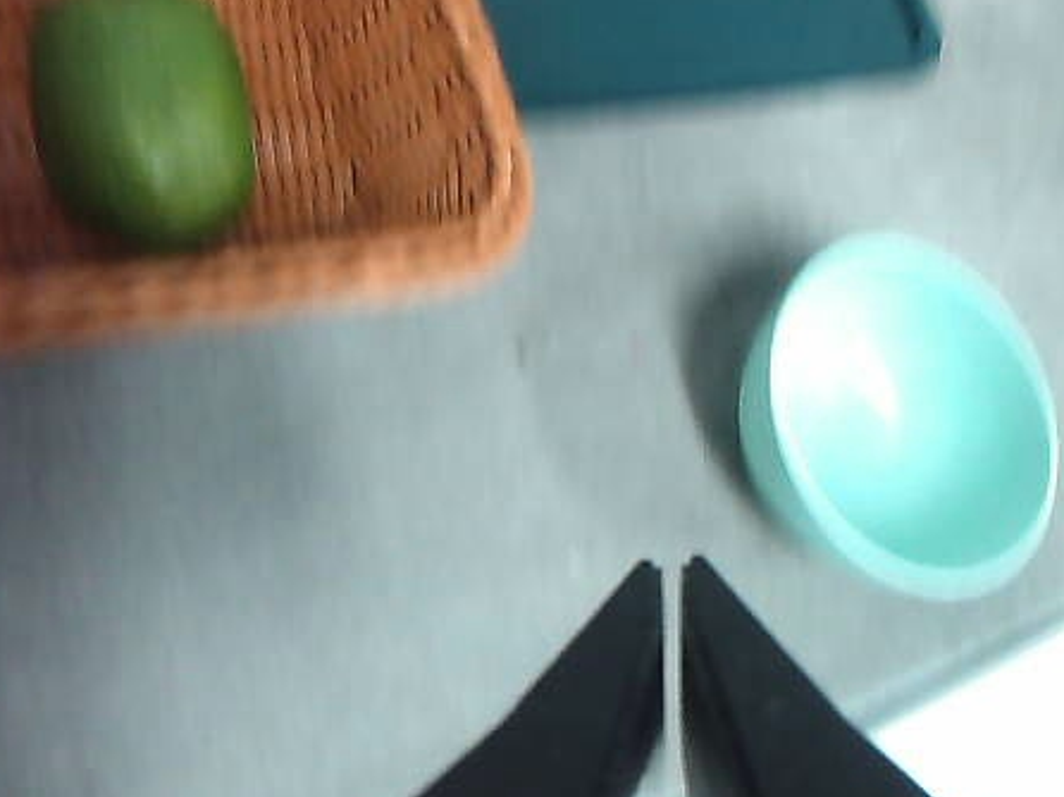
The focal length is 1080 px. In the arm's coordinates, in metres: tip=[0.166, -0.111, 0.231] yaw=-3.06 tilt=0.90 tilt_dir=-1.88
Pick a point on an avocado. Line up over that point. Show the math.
Avocado: at (144, 113)
Spot straight below the gripper: (338, 752)
Error right in the image ≈ -0.077 m
Error up in the image ≈ 0.137 m
Image right, in the arm's axes = (cos(yaw), sin(yaw)) = (cos(-3.06), sin(-3.06)) = (-0.997, -0.082)
Image up, in the arm's axes = (-sin(yaw), cos(yaw)) = (0.082, -0.997)
Move = error right * image right + error up * image up = -0.077 * (-0.997, -0.082) + 0.137 * (0.082, -0.997) = (0.088, -0.130) m
New position = tip + move = (0.166, -0.111) + (0.088, -0.130) = (0.254, -0.241) m
Distance to move = sqrt(0.088^2 + (-0.130)^2) = 0.157 m
Lined up before the move (within 0.02 m)? 0.157 >= 0.02, so no
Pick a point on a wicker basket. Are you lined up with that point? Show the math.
Wicker basket: at (406, 70)
Spot straight below the gripper: (338, 752)
Error right in the image ≈ -0.015 m (measured parallel to the ground, though from here the point appears right of the landing spot)
Error up in the image ≈ 0.189 m
Image right, in the arm's axes = (cos(yaw), sin(yaw)) = (cos(-3.06), sin(-3.06)) = (-0.997, -0.082)
Image up, in the arm's axes = (-sin(yaw), cos(yaw)) = (0.082, -0.997)
Move = error right * image right + error up * image up = -0.015 * (-0.997, -0.082) + 0.189 * (0.082, -0.997) = (0.030, -0.187) m
New position = tip + move = (0.166, -0.111) + (0.030, -0.187) = (0.196, -0.298) m
Distance to move = sqrt(0.030^2 + (-0.187)^2) = 0.189 m
Lined up (within 0.02 m)? 0.189 >= 0.02, so no
